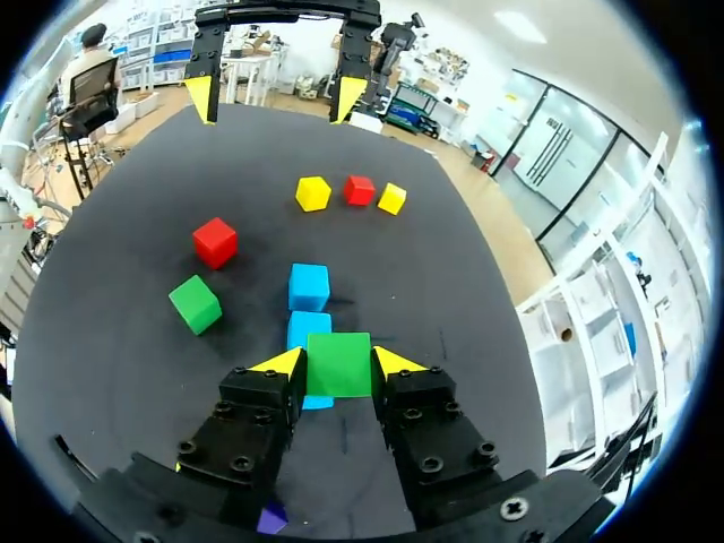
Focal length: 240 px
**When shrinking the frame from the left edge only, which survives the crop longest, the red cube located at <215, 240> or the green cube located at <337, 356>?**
the green cube

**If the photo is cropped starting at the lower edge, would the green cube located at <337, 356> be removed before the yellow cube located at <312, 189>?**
yes

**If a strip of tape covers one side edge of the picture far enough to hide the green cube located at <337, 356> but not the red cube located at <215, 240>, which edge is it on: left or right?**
right

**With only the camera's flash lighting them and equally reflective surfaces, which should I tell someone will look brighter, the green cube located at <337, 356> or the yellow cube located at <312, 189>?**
the green cube

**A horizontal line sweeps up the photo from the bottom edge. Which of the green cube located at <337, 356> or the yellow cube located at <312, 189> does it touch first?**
the green cube

